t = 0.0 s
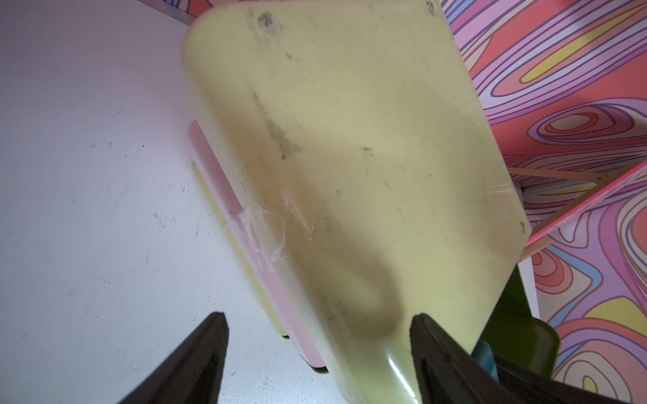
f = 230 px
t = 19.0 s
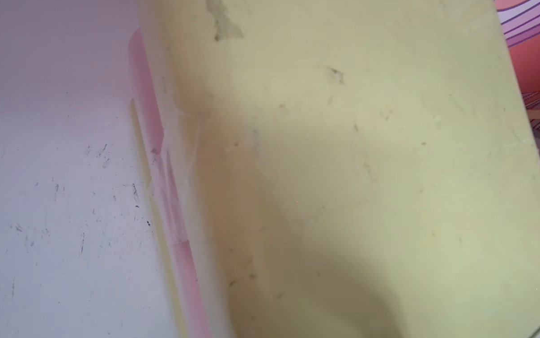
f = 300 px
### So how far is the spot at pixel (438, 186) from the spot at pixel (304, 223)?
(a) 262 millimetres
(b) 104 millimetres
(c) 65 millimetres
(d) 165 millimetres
c

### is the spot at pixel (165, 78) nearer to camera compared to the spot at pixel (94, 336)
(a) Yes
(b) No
a

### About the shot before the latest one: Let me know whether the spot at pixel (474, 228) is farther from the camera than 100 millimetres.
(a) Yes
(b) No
a

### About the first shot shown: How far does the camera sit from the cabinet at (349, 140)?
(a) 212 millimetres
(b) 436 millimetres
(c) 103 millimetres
c

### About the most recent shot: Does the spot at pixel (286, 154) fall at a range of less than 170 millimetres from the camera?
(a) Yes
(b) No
a

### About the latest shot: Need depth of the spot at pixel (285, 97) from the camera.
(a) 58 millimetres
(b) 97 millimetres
b

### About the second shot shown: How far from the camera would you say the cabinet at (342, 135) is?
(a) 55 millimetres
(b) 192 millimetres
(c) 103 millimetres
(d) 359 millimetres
c

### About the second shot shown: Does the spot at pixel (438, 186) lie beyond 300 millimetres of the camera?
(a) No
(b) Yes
a

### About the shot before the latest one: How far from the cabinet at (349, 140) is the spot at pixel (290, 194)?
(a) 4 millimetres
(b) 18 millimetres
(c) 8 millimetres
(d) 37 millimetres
d

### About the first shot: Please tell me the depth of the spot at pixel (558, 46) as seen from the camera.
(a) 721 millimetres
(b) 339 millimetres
b

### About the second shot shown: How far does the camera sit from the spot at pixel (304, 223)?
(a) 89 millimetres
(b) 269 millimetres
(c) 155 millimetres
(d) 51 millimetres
a

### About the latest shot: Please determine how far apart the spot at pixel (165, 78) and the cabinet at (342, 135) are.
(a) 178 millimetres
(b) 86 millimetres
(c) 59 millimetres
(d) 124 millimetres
c

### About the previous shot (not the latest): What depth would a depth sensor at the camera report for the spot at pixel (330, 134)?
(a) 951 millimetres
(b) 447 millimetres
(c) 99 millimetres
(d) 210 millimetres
c

